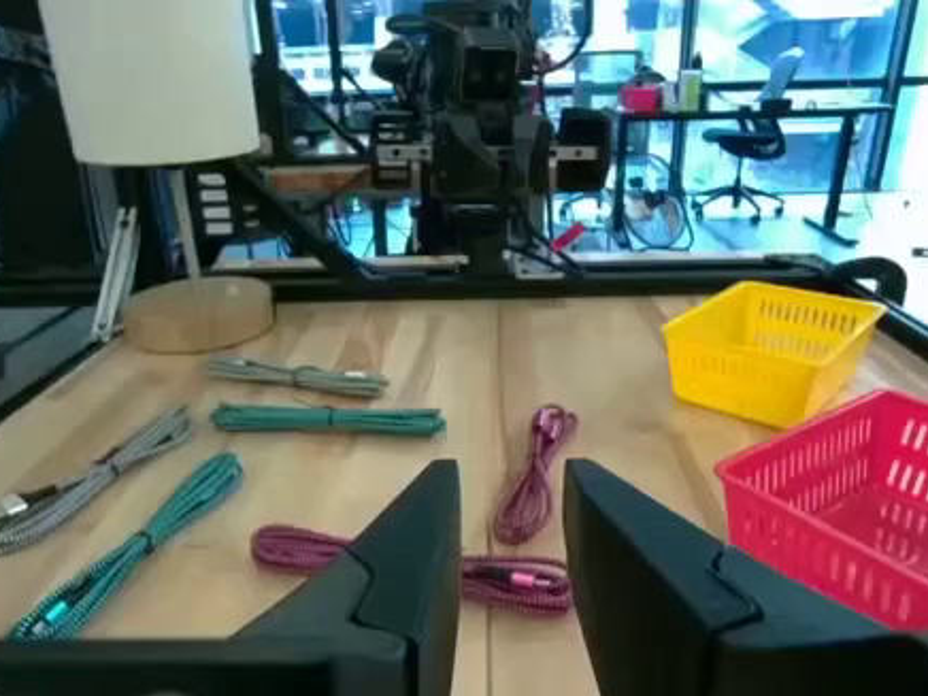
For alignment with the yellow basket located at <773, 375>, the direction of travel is right.
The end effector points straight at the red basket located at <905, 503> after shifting 23.4 cm right and 14.0 cm down.
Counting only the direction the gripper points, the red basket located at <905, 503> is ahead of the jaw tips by 23.4 cm.
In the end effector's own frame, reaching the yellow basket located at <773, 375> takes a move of 19.6 cm right, 10.2 cm down and 33.3 cm forward.
